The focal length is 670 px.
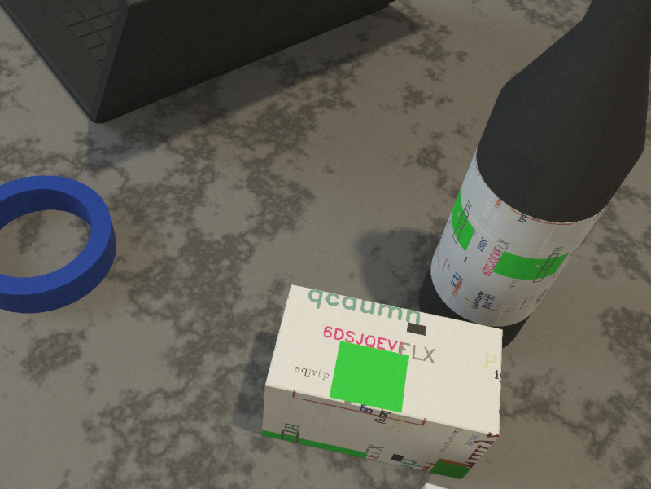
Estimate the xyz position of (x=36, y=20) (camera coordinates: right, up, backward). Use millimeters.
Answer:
(-263, 203, -608)

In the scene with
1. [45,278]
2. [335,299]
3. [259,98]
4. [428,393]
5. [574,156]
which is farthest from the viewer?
[259,98]

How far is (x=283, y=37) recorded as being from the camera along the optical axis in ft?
1.96

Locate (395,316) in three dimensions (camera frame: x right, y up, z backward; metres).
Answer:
(0.041, -0.042, -0.387)

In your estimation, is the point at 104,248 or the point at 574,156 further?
the point at 104,248

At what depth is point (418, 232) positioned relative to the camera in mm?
523

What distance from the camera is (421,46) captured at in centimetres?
66.1

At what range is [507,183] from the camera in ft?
1.11

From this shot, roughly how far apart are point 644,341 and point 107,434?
1.233 ft

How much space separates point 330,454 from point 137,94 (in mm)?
316

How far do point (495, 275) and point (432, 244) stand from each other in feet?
0.42

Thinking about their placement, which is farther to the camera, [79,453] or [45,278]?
[45,278]

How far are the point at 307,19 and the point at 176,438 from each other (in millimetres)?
365

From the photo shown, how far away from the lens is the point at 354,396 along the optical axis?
356mm

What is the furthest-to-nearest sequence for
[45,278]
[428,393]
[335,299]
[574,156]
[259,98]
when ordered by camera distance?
[259,98] → [45,278] → [335,299] → [428,393] → [574,156]

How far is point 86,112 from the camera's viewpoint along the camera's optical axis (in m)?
0.55

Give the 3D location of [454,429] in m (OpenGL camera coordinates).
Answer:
(0.068, -0.098, -0.355)

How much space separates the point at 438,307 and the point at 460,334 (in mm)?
66

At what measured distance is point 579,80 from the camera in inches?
11.67

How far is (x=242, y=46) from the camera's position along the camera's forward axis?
1.829ft

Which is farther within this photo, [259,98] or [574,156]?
[259,98]

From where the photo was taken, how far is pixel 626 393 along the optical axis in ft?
1.51

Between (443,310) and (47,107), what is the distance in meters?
0.37
